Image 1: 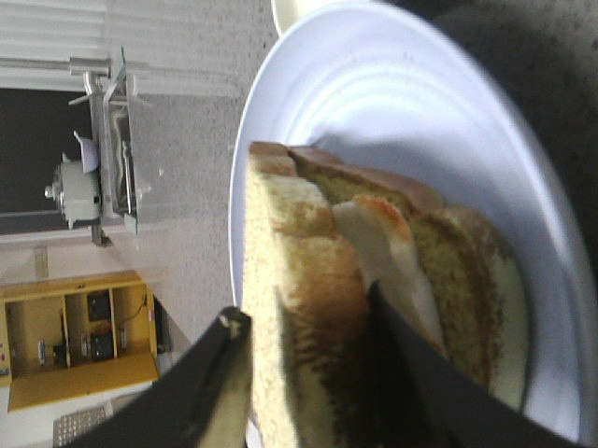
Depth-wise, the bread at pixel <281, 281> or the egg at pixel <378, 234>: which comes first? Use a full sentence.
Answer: Comparing how far the bread at pixel <281, 281> and the egg at pixel <378, 234> are from the camera, the nearer is the bread.
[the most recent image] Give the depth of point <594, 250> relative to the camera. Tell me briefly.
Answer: The depth of point <594, 250> is 11 cm.
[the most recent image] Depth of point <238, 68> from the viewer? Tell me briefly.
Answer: The scene depth at point <238, 68> is 32 cm.
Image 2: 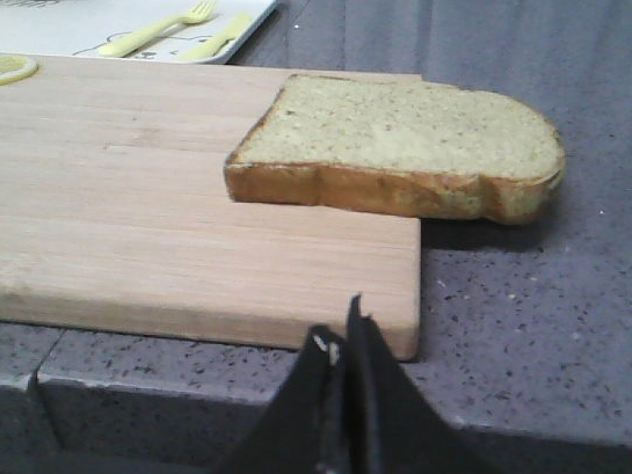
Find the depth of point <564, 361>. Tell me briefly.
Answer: Point <564, 361> is at a depth of 19 cm.
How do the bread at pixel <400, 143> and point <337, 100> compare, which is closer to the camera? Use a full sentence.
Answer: Looking at the bread at pixel <400, 143> and point <337, 100>, the camera sits closer to the bread at pixel <400, 143>.
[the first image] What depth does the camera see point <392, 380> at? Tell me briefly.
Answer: Point <392, 380> lies at roughly 9 cm from the camera.
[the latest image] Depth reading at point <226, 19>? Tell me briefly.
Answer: The range from the camera to point <226, 19> is 54 cm.
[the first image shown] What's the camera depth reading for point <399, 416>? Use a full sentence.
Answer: Judging by eye, point <399, 416> is 9 cm from the camera.
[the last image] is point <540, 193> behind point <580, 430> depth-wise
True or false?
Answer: true
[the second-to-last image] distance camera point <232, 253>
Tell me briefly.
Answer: The camera is separated from point <232, 253> by 28 cm.
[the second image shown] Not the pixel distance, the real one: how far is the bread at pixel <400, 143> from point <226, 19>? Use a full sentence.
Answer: The distance separating the bread at pixel <400, 143> and point <226, 19> is roughly 35 cm.
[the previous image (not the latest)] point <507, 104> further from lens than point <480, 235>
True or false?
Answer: false
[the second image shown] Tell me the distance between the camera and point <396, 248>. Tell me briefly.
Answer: From the lens, point <396, 248> is about 22 cm away.
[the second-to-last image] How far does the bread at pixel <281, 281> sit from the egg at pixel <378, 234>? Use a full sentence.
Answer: The bread at pixel <281, 281> lies at a distance from the egg at pixel <378, 234> of about 4 cm.
